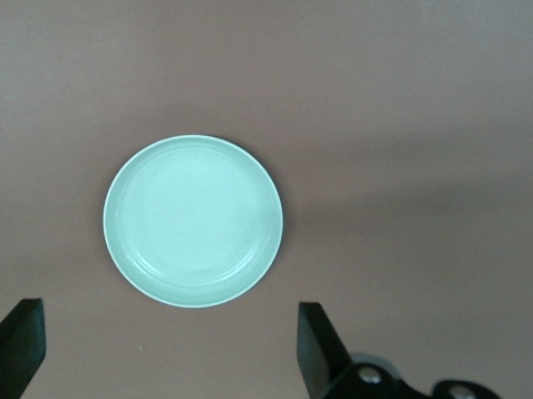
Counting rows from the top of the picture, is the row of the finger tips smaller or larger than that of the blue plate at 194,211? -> Larger.
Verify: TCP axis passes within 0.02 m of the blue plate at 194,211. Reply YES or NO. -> NO.
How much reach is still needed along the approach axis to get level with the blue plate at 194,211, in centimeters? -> 33.1 cm.
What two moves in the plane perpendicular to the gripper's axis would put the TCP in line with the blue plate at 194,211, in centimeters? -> Right: 0.4 cm / down: 4.4 cm.
